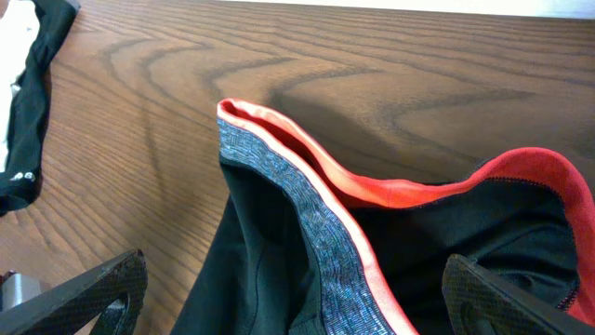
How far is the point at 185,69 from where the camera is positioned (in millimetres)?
355

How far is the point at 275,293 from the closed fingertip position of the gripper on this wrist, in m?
0.141

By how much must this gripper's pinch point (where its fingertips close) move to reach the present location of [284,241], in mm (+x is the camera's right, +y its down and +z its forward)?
(-8, 25, 144)

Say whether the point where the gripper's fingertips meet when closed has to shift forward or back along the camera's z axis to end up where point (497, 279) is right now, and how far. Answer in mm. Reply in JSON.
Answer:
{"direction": "back", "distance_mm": 19}

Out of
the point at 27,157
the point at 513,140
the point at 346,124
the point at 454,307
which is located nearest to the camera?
the point at 454,307

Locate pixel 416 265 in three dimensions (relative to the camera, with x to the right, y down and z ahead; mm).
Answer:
(85, 69, 209)

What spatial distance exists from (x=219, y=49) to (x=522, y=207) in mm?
319

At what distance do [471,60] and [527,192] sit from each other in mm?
111

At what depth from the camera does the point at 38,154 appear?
0.411m

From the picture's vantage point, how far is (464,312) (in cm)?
8.2

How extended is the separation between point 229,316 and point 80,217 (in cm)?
24.1

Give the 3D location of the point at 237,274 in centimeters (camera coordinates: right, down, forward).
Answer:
(-4.7, 8.9, 24.7)

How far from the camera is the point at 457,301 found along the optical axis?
0.279 ft

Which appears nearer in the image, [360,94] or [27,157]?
[360,94]

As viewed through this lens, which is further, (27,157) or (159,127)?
(27,157)

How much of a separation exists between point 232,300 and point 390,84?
0.221 m

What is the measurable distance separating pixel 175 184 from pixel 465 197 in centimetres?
26.4

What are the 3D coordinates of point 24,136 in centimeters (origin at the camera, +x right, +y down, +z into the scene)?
(-37.9, -4.2, 41.9)

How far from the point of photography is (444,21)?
0.254m

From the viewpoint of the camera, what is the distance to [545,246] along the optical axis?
0.602ft

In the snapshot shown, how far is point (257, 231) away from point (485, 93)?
0.205 meters

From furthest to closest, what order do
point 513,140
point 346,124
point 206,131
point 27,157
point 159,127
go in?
point 27,157, point 159,127, point 206,131, point 346,124, point 513,140

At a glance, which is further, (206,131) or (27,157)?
(27,157)

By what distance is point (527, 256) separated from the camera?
0.186 metres

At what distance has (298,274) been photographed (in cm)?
22.7

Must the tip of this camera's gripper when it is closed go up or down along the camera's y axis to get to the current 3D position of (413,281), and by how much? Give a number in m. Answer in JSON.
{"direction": "down", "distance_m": 0.045}

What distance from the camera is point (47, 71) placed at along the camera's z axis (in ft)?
1.533
